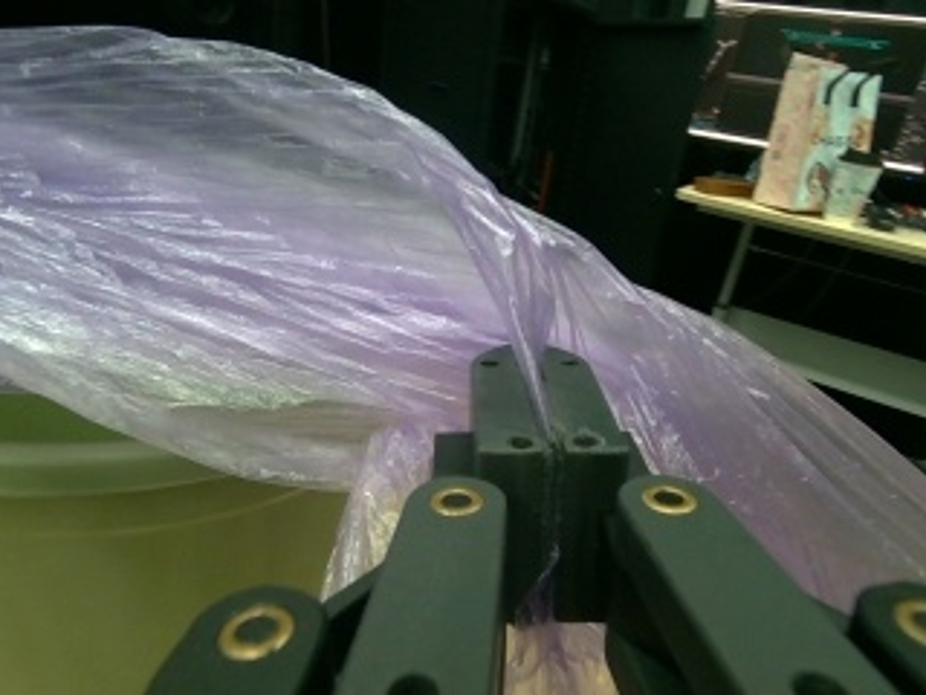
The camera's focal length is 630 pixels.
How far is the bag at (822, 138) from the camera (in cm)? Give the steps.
Real span ~ 20.8 cm
Opposite edges: (771, 126), (866, 150)
Apparent span = sqrt((866 - 771)**2 + (150 - 126)**2) = 98 px
Distance from the camera = focal length * real span / apparent span = 630 * 20.8 / 98 = 133.7 cm
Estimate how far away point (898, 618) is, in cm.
5.4
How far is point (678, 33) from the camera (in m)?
1.559
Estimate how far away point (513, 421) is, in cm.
8.5
